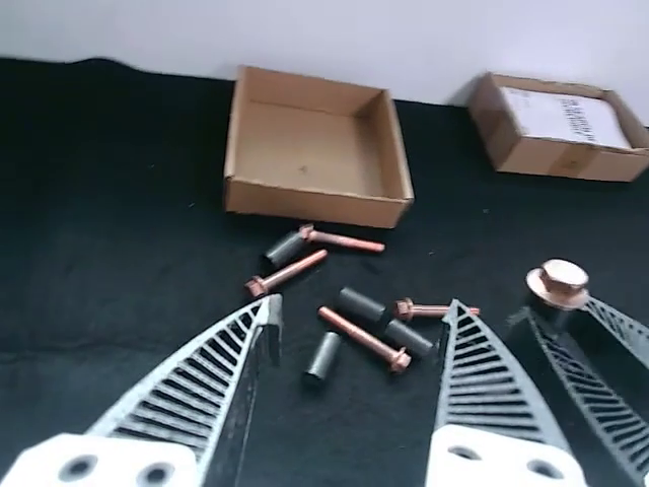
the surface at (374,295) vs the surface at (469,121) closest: The surface at (374,295).
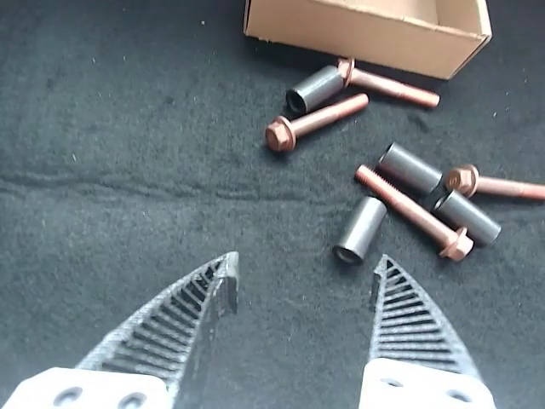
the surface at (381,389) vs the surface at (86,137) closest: The surface at (381,389).
